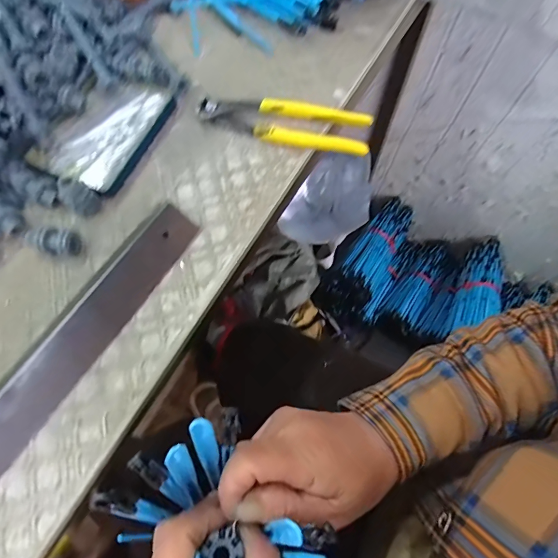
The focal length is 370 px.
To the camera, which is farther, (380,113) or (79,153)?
(380,113)

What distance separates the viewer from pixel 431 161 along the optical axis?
2.893ft

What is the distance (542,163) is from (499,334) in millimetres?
641

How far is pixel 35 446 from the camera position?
0.26 meters

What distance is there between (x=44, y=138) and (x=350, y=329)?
879 mm

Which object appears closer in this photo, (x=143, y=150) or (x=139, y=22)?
(x=143, y=150)

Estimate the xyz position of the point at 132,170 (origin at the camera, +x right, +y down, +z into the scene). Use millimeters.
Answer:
(-137, -102, 346)

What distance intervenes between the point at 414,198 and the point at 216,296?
848mm

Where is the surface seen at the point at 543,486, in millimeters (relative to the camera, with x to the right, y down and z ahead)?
(142, 111, 197)

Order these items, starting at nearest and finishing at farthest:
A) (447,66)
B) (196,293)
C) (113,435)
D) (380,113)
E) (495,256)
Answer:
(113,435) < (196,293) < (447,66) < (380,113) < (495,256)

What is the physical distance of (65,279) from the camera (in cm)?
30.6

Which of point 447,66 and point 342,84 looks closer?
point 342,84

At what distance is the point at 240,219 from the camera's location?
32.5 centimetres

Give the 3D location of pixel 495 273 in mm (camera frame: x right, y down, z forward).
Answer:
(543, -13, 924)

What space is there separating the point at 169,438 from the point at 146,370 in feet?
2.62

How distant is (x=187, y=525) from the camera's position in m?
0.18

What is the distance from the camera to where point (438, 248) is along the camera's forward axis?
1.09 metres

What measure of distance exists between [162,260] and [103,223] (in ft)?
0.22

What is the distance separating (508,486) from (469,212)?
854mm

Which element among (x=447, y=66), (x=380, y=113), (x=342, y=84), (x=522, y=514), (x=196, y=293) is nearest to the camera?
(x=522, y=514)

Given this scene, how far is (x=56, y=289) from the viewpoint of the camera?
0.30m

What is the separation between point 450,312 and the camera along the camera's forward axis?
92.4 cm

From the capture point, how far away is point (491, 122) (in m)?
0.73
